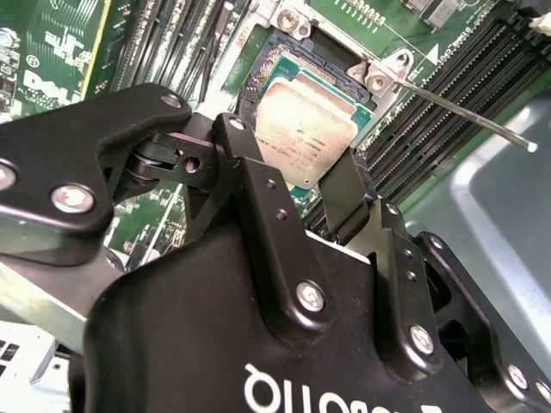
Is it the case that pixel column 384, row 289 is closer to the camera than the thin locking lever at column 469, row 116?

yes

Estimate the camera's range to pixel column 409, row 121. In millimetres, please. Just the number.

161

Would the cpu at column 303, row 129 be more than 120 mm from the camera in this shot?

yes

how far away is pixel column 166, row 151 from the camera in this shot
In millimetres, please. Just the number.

104

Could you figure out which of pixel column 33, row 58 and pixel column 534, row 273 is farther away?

pixel column 33, row 58

